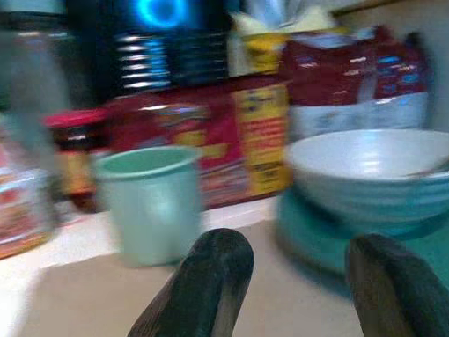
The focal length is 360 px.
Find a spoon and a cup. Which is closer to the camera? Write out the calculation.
Spoon: at (447, 163), depth ≈ 31.1 cm
Cup: at (150, 215), depth ≈ 26.2 cm
Depths: 26.2 < 31.1
Answer: cup
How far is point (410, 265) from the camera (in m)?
0.074
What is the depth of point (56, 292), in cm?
26.1
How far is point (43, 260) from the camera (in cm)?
30.9
